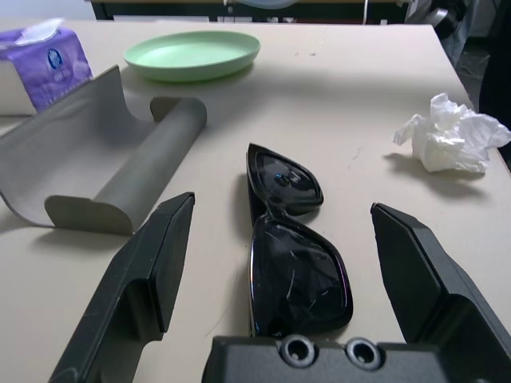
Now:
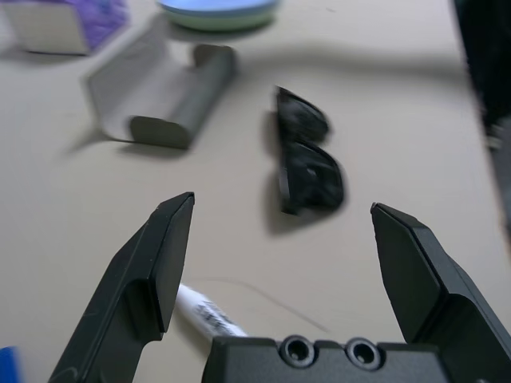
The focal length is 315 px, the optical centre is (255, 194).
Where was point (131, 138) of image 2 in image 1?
[52, 223]
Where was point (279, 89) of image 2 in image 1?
[252, 148]
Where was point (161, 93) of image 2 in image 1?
[110, 157]
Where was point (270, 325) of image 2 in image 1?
out of view
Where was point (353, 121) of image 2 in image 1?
[351, 181]
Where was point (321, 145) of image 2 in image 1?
[312, 219]
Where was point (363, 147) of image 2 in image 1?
[370, 218]
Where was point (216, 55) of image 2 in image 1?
[177, 107]
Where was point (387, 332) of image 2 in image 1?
out of view
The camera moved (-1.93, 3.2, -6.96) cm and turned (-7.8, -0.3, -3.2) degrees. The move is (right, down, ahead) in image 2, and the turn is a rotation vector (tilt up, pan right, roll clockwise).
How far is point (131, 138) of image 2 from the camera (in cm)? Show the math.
In image 1: (52, 223)
Lens distortion: small
With the camera's turn undone = (52, 223) rotated by (7.8, 0.3, 3.2) degrees = (54, 169)
Shift in x = 54 - 131 = -77 px
Pixels from centre = 54 - 255 = -201 px
Depth = (focal length × move right - pixels from centre × move ahead) / shift = (315 × (-1.93) - (-201) × (-6.96)) / (-77) = (-607.95 - 1398.96) / (-77) = -2006.91 / (-77) = 26.1 cm
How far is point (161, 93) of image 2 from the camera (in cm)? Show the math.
In image 1: (110, 157)
Lens distortion: small
With the camera's turn undone = (110, 157) rotated by (7.8, 0.3, 3.2) degrees = (112, 104)
Shift in x = 112 - 161 = -49 px
Pixels from centre = 112 - 255 = -143 px
Depth = (focal length × move right - pixels from centre × move ahead) / shift = (315 × (-1.93) - (-143) × (-6.96)) / (-49) = (-607.95 - 995.28) / (-49) = -1603.23 / (-49) = 32.7 cm
